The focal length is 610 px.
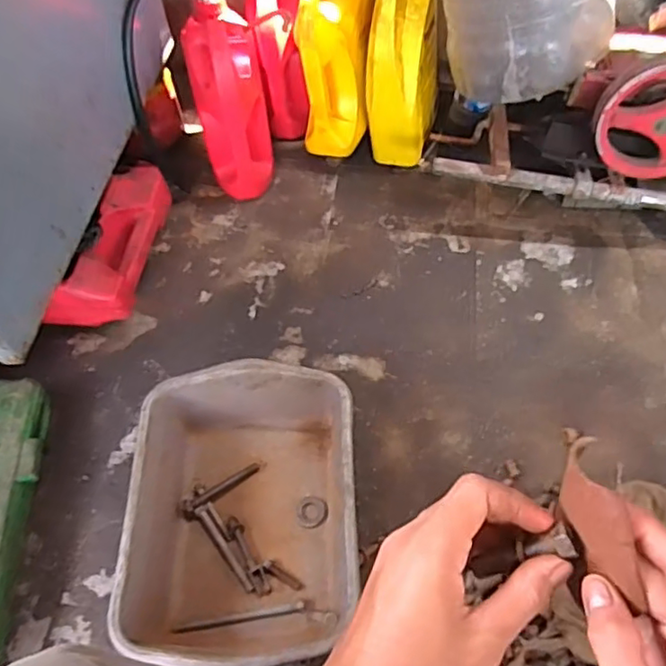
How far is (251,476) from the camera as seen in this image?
83.4 cm

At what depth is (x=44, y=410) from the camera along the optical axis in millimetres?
862

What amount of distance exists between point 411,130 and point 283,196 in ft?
0.851

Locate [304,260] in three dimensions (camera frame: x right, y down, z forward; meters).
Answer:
(-0.048, -0.126, 1.048)

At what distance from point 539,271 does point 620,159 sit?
215 mm

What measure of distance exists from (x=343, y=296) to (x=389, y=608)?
0.762m

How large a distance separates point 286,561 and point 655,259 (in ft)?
2.529

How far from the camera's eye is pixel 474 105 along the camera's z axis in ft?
3.421

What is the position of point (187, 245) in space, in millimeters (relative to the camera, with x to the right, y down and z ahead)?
(-250, -151, 1066)

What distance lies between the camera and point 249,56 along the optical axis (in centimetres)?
100.8

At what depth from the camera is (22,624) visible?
0.751 metres

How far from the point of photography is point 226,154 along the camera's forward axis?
3.380ft

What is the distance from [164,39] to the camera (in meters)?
1.021

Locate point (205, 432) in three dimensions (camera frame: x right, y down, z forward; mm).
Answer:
(-176, 139, 858)

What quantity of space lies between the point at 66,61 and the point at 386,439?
2.070 feet

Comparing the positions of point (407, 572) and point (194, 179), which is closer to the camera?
point (407, 572)

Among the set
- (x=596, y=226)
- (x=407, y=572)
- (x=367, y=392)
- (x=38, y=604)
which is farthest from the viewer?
(x=596, y=226)

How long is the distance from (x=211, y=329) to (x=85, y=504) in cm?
30.7

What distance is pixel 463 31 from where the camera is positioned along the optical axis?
2.884 feet

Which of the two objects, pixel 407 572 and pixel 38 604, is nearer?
pixel 407 572

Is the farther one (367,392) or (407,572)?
(367,392)

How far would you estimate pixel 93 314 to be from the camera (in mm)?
913

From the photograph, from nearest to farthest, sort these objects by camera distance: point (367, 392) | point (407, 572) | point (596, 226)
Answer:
point (407, 572) < point (367, 392) < point (596, 226)
